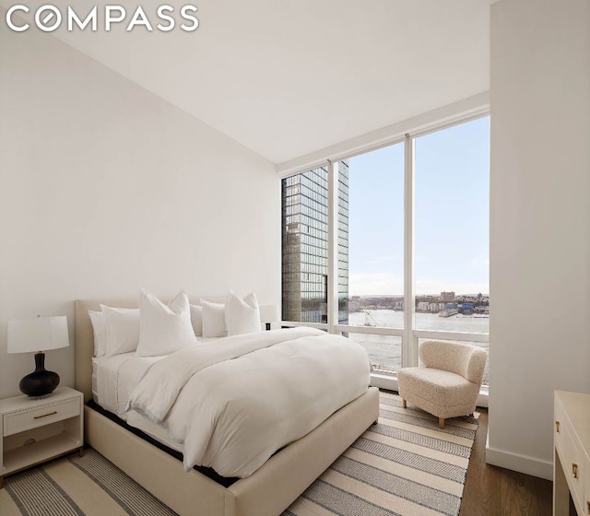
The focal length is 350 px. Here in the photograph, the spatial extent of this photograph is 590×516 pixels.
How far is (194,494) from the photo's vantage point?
1674 mm

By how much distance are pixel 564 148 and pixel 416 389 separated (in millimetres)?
2158

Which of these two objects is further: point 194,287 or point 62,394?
point 194,287

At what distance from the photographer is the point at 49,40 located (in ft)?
8.90

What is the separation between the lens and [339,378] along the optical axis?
2.39m

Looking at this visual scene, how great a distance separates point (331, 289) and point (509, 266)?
8.40 feet

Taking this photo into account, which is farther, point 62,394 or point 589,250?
point 62,394

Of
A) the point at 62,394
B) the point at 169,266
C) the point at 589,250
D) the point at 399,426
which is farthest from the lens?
the point at 169,266

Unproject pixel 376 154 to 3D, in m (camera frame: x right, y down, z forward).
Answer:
(1.02, -1.29, 4.31)

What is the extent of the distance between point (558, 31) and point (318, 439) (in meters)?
2.92

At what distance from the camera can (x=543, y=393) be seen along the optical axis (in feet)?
6.97

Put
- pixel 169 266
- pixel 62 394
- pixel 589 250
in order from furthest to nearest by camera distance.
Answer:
pixel 169 266, pixel 62 394, pixel 589 250

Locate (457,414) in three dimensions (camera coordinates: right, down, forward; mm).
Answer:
(1376, 1322, 2920)

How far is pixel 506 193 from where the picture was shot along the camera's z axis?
90.5 inches

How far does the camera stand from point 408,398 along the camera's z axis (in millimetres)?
3176

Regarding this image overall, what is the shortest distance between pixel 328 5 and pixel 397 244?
2513mm

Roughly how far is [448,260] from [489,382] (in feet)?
5.43

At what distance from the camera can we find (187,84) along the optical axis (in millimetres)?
3309

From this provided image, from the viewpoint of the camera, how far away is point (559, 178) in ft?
6.95

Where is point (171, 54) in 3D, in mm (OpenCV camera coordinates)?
(-1031, -1702, 2891)

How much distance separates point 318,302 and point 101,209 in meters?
2.88

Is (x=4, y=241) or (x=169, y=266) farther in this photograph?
(x=169, y=266)

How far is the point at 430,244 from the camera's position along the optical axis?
12.6 feet
